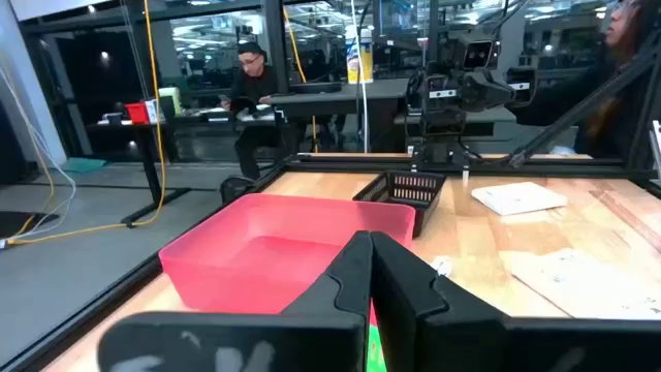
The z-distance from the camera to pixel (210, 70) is three hundred thirty centimetres.
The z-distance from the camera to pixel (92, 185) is three hundred sixty-six centimetres.
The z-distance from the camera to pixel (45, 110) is three hundred sixty-six centimetres.
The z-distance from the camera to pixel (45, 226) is two hundred seventy-three centimetres.
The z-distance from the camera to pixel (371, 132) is one hundred eight centimetres.
